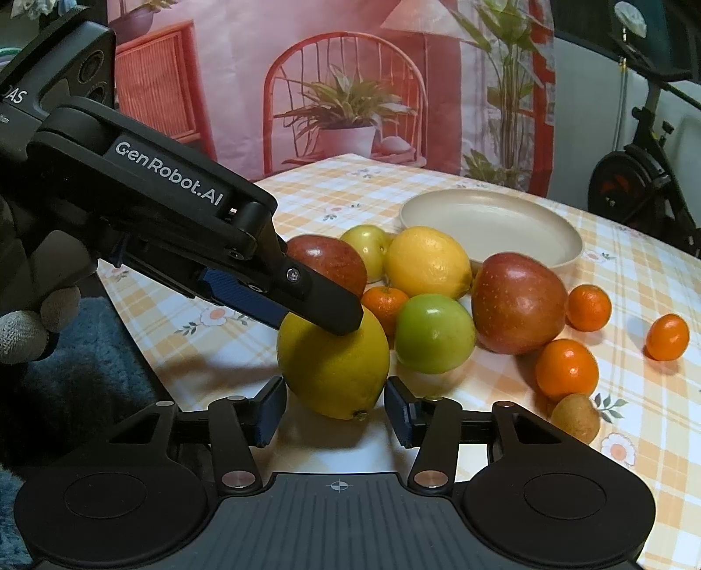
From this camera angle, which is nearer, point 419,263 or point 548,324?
point 548,324

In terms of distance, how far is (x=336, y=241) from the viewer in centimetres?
21.8

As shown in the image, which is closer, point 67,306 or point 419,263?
point 67,306

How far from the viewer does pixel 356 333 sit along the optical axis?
133 mm

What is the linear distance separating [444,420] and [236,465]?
0.06 metres

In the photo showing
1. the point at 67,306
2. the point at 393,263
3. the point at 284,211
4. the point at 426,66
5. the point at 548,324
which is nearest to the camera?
the point at 67,306

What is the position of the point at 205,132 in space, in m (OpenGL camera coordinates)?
(-0.297, 0.399, -0.631)

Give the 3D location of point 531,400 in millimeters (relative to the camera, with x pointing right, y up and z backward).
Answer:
(113, -54, -159)

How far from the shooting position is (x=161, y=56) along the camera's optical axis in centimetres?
48.6

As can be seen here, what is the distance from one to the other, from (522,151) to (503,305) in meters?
0.95

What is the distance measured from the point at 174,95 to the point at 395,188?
0.55 metres

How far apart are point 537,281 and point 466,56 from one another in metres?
0.84

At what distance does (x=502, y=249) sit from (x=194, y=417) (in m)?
0.30

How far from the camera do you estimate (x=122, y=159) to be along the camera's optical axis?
0.227 feet

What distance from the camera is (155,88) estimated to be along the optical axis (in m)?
0.53

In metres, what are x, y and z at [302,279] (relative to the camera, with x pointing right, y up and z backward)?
(-0.012, 0.010, -0.123)

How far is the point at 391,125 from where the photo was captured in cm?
72.3

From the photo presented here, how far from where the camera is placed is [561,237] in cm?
28.6

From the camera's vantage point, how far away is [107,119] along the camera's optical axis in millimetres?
63

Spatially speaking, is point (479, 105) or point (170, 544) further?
point (479, 105)

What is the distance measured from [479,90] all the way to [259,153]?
62.3cm

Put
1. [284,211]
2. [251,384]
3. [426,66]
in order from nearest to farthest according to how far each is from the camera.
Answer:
[251,384]
[284,211]
[426,66]

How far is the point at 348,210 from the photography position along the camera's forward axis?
1.327 feet
